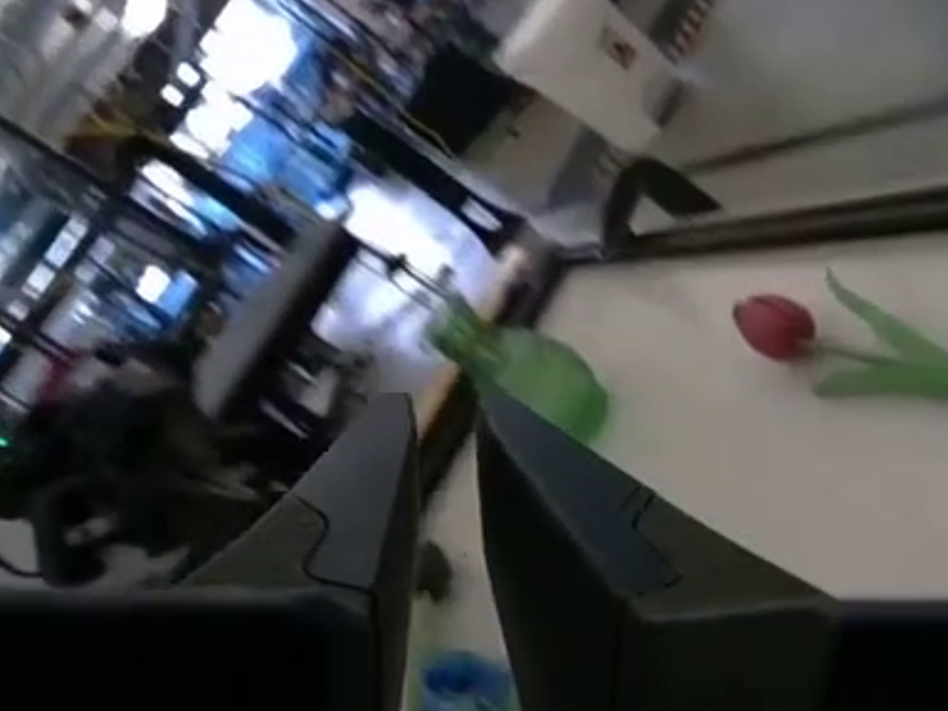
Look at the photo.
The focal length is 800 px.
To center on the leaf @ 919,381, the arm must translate right.
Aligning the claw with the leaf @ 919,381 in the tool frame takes 235 mm right and 111 mm down.
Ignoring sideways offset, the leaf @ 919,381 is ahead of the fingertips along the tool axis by 227 mm.
